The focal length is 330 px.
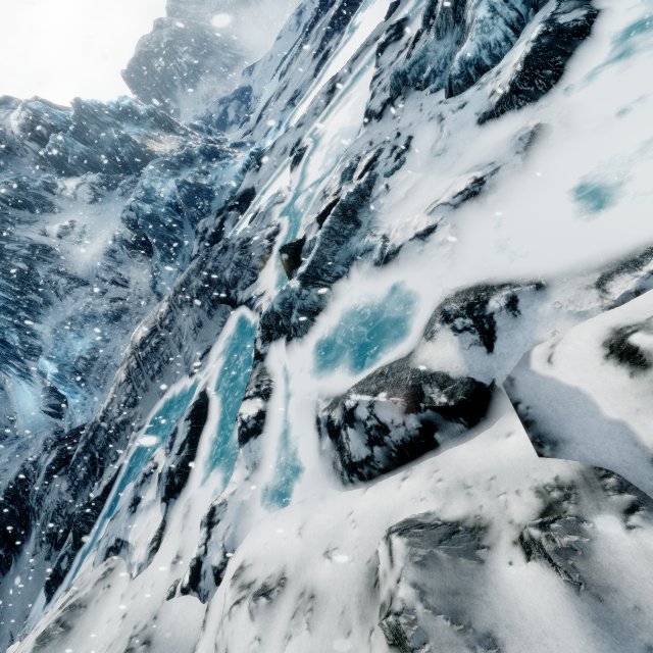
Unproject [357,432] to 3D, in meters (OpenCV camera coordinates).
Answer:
(0.34, 1.16, 3.58)

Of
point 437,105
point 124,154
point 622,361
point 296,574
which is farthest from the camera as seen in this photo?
point 124,154

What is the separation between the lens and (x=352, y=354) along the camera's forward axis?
539cm

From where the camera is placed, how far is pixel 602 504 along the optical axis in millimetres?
1864

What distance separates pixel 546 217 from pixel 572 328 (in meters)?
1.70

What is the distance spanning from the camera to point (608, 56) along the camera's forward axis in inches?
166

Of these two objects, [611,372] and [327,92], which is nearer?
[611,372]

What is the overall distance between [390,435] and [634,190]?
3498 mm

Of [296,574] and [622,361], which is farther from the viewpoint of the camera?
[296,574]

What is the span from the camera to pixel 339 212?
6820 millimetres

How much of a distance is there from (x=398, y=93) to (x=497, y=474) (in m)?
8.56

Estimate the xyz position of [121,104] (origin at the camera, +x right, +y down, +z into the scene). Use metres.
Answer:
(-22.11, -23.98, 35.28)

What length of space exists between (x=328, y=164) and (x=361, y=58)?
6.01m

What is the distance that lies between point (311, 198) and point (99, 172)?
1277 inches

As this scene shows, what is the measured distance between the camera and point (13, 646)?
1040 centimetres

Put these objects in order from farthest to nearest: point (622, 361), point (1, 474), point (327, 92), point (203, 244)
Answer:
1. point (1, 474)
2. point (203, 244)
3. point (327, 92)
4. point (622, 361)

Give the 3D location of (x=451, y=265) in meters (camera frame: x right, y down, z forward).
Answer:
(1.68, -0.81, 4.38)

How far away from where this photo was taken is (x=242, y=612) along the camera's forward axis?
3449 mm

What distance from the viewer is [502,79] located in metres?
4.97

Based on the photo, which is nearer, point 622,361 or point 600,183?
point 622,361

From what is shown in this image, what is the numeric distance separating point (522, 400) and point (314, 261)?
4684 mm

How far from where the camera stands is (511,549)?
6.38ft

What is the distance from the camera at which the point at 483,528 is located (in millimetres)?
2199
